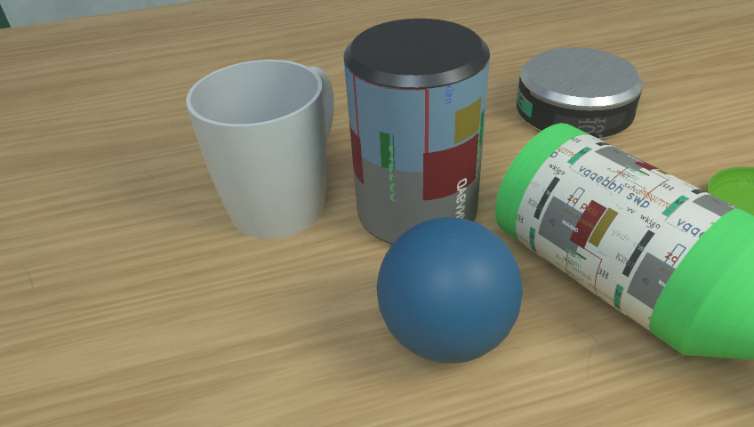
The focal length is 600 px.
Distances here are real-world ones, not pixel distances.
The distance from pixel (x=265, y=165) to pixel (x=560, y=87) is 0.217 metres.
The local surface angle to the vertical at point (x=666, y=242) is 51 degrees.
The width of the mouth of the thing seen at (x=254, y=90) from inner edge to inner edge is 0.070 metres.
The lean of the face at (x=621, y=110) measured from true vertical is 0 degrees.
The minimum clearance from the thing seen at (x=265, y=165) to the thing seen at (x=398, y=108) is 0.015 metres.
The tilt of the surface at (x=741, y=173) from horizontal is 80 degrees.
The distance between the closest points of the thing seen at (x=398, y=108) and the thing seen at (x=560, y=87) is 0.084 metres.
